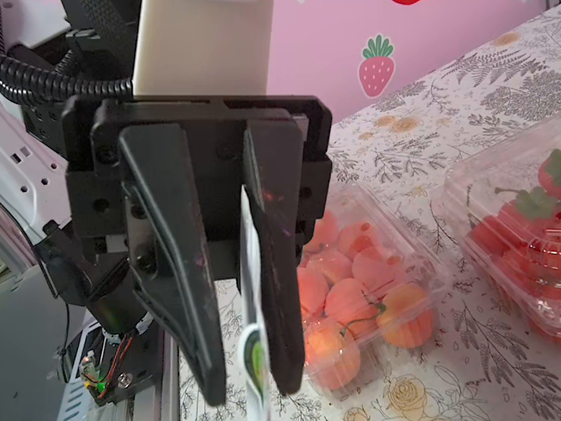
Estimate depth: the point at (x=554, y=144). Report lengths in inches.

14.1 inches

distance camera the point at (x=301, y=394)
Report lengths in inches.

13.7 inches

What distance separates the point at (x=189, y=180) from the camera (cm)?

13.0 centimetres

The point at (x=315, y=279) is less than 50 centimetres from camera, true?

yes

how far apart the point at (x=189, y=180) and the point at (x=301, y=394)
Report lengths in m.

0.267 metres

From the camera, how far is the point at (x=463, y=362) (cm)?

31.8 centimetres

